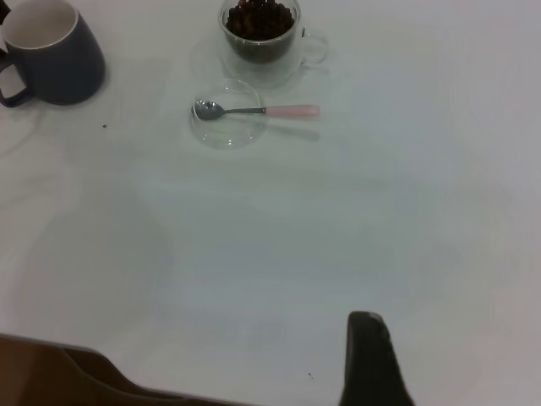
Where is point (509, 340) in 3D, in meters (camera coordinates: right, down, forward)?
(0.213, 0.116, 0.454)

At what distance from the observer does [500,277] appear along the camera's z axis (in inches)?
18.92

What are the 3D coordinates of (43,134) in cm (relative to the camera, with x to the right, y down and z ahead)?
(-24.3, -8.1, 56.7)

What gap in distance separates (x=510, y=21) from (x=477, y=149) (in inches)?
7.88

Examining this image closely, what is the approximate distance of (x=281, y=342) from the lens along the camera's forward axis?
0.46m

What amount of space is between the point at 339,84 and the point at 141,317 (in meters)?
0.34

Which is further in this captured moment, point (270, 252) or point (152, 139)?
point (152, 139)

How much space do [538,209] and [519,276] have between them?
78 millimetres

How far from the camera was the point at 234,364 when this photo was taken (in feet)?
1.48

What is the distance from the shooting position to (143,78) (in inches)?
23.69

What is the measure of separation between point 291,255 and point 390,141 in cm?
17.0

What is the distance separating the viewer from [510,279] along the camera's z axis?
0.48 m

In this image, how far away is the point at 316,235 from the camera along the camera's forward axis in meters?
0.50

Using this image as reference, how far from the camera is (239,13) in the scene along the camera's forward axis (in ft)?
1.86

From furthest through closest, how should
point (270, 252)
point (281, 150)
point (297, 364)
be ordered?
point (281, 150)
point (270, 252)
point (297, 364)

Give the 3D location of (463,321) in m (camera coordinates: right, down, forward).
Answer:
(0.176, 0.101, 0.462)

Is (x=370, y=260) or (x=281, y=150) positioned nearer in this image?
(x=370, y=260)

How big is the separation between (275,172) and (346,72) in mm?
158

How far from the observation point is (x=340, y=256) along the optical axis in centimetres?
49.4

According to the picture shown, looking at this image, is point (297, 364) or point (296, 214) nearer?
point (297, 364)

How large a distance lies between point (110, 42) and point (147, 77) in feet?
0.24

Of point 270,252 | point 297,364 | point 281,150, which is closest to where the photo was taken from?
point 297,364

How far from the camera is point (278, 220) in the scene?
51.3cm
